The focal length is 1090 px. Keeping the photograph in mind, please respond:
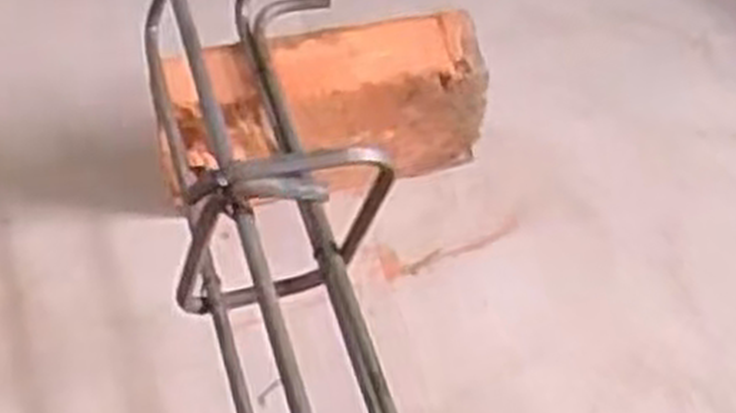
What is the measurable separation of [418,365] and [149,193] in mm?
194

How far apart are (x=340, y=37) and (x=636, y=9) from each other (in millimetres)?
258

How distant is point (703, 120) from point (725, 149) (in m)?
0.025

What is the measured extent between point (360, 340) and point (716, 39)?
39.0cm

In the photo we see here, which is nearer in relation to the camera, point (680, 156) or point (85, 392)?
point (85, 392)

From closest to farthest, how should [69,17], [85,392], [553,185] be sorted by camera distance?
[85,392]
[553,185]
[69,17]

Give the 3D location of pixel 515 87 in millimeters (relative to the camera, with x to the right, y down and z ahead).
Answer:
(98, -79, 718)

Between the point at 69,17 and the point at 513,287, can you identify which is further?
the point at 69,17

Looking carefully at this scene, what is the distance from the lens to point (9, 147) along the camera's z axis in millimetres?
691

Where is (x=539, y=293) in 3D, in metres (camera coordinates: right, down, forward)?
(0.100, 0.051, 0.637)

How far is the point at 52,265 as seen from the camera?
2.101 feet

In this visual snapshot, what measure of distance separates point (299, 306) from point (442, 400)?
100 mm

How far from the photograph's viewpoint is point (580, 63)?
0.733 metres

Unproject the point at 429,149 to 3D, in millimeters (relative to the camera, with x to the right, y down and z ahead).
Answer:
(37, -35, 660)

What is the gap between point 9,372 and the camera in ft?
1.993

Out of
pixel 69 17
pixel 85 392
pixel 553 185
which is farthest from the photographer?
pixel 69 17

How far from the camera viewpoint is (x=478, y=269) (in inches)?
25.50

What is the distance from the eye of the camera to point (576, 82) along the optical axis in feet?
2.375

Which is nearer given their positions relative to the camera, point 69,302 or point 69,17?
point 69,302

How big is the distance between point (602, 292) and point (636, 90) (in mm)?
158

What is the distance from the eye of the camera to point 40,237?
2.137 ft

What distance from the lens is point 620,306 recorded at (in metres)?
0.629

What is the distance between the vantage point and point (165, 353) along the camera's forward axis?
1.999ft
